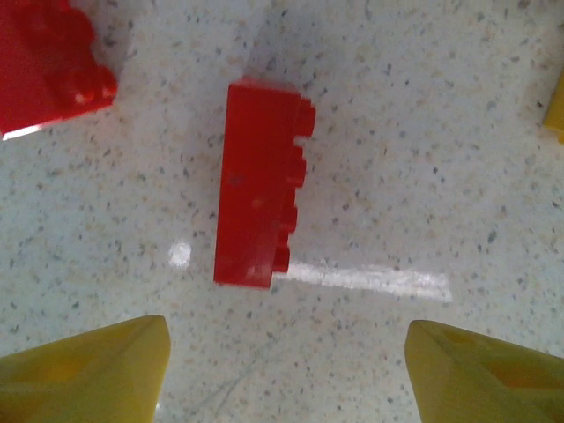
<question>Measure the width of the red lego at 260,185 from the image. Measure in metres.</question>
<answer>0.024 metres</answer>
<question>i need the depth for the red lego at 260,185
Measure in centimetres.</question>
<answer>10.0 centimetres</answer>
